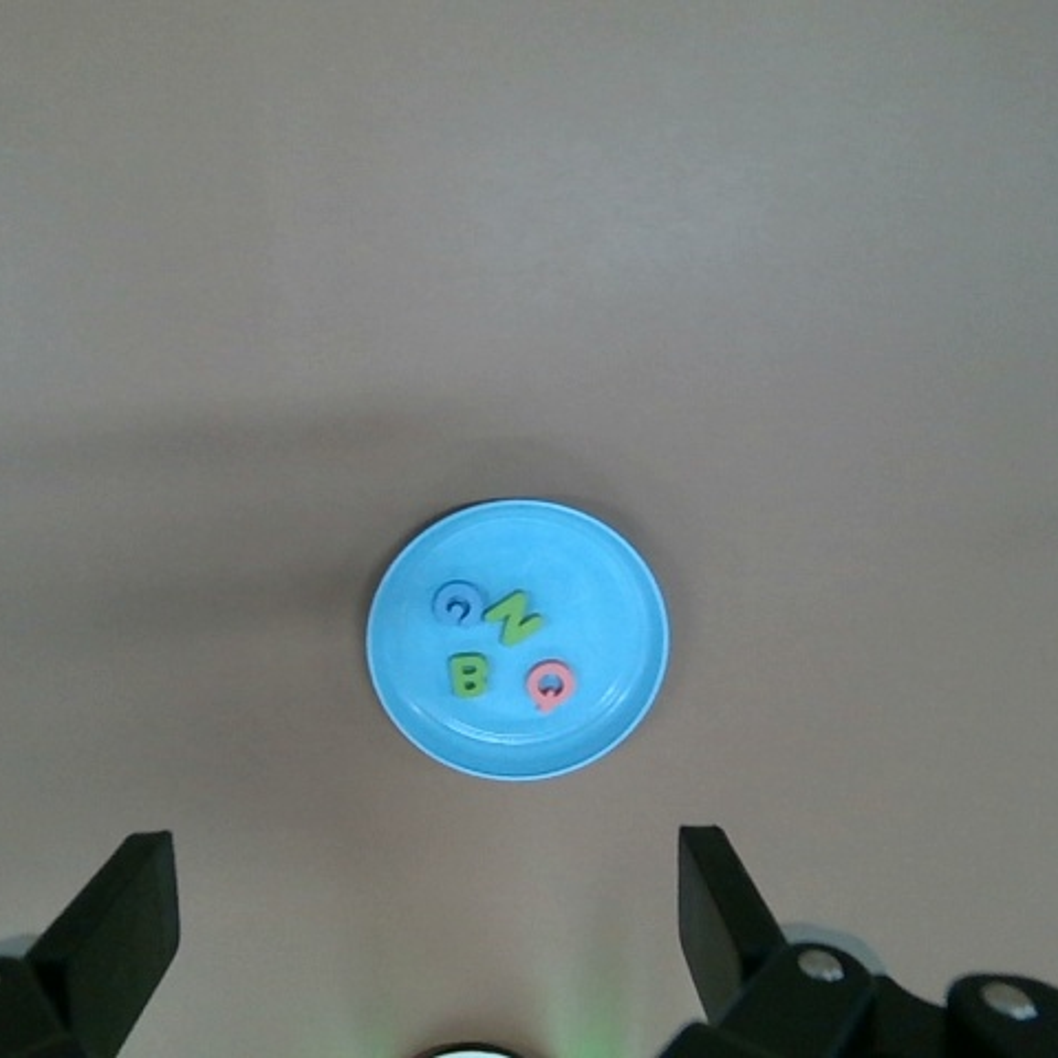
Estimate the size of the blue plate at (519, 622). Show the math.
True span: about 19.7 cm
Edge pixels: (369, 640), (668, 640)
Span in pixels = 668 - 369 = 299 px
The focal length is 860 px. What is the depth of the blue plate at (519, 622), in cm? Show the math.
Distance = focal length * true span / span in pixels = 860 * 19.7 / 299 = 56.7 cm
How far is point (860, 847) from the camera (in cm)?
62.7
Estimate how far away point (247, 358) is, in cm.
53.4
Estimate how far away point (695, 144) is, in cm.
50.4
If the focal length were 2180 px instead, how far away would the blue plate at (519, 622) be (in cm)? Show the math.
Distance = focal length * true span / span in pixels = 2180 * 19.7 / 299 = 143.6 cm
